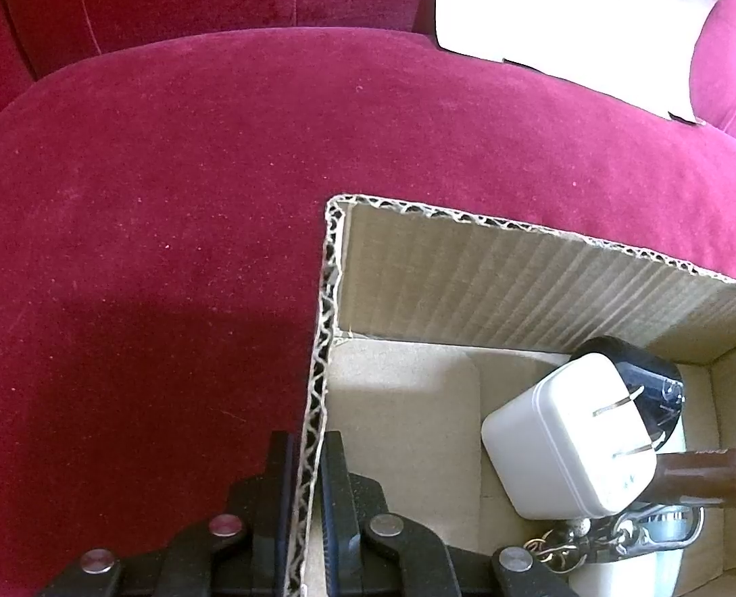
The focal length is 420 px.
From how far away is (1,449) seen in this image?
0.450 feet

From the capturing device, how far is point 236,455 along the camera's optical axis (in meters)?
0.157

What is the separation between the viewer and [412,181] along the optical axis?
0.234 m

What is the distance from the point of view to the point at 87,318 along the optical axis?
17.7 centimetres

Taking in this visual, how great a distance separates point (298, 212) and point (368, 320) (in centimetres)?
7.8

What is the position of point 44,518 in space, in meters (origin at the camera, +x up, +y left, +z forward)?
(-0.102, 0.147, 0.127)

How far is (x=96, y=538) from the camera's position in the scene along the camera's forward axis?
0.423ft

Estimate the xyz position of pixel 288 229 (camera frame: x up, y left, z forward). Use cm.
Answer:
(3.6, 4.1, 21.0)

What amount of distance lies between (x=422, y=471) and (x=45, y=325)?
0.672 ft

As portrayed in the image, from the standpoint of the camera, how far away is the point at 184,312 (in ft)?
0.604

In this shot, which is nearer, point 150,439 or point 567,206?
point 150,439

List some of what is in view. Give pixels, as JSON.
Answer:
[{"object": "small open cardboard box", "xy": [546, 289]}, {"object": "brown cylinder", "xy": [708, 478]}, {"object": "metal keychain", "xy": [600, 535]}, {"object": "white plug adapter", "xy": [559, 444]}]

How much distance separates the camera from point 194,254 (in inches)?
7.84

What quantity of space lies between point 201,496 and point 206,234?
0.434 ft

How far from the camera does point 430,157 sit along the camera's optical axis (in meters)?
0.247

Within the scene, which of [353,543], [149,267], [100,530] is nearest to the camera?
[353,543]

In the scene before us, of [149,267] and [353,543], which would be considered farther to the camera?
[149,267]

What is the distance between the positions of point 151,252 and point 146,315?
0.038m
